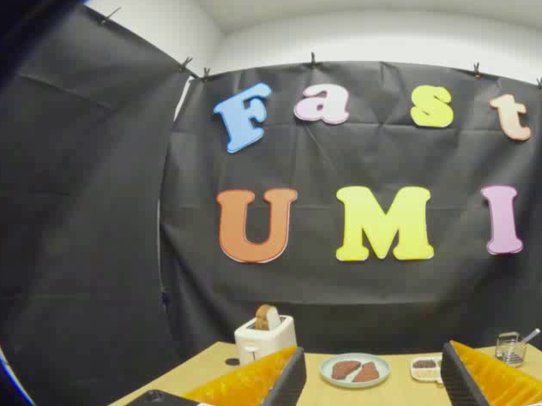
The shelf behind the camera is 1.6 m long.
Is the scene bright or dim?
Bright

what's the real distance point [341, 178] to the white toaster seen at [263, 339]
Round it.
27in

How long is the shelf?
The shelf is 1.6 m long.

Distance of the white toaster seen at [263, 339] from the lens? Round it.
25in

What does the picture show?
A gripper faces a table with a toaster, a plate of brown items and other small things, in front of a black sheet with colorful letters on it.

